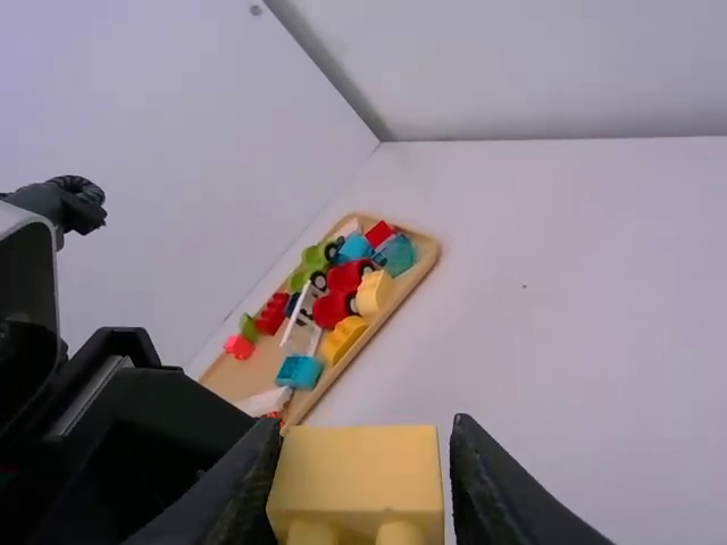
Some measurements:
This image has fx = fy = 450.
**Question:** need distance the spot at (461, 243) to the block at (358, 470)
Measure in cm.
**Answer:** 42.1 cm

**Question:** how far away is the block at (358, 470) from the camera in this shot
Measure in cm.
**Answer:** 8.6 cm

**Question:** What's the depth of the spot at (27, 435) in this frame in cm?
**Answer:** 10.1 cm

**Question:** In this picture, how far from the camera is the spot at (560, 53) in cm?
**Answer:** 43.2 cm

